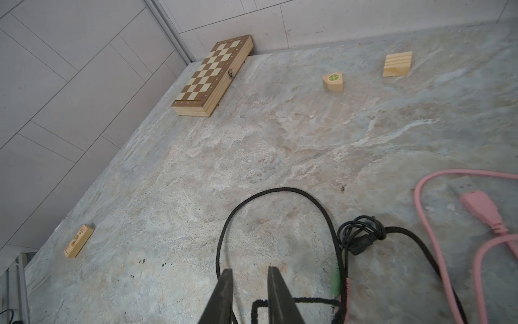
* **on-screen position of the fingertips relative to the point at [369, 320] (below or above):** Above.
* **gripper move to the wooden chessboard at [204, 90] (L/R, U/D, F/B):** Left 102 millimetres, up 59 millimetres and forward 403 millimetres.
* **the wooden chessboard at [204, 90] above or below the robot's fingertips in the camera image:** Above.
